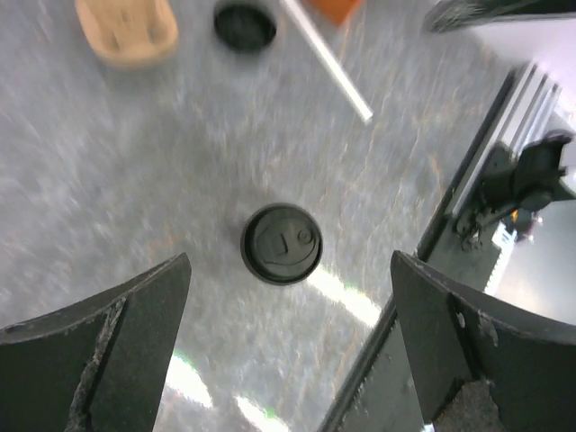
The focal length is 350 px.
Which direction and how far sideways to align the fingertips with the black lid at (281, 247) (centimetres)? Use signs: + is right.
-1.0
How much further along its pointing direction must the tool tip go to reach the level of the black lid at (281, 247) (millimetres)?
128
